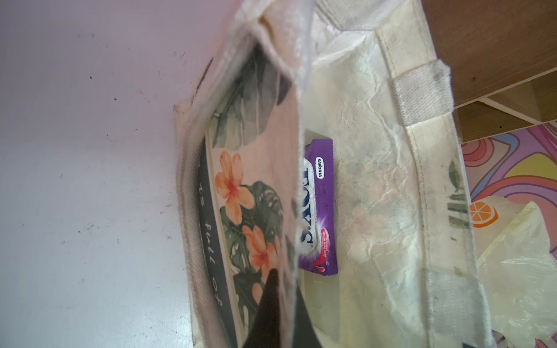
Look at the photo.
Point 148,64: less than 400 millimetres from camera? Yep
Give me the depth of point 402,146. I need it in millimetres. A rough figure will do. 182
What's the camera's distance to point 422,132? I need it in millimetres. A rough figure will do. 168
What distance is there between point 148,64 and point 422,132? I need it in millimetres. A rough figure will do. 349
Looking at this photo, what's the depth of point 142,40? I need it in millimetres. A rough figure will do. 281
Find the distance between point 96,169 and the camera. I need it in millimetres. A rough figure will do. 235
